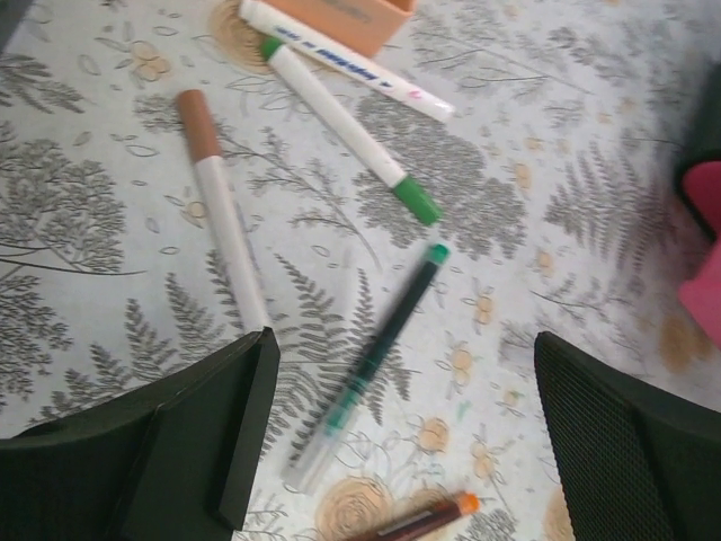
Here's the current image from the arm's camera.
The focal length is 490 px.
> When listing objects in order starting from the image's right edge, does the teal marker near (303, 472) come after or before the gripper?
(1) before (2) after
(2) after
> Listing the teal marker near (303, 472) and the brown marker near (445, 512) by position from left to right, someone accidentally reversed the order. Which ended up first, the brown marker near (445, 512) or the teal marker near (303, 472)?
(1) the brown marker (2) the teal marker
(1) the brown marker
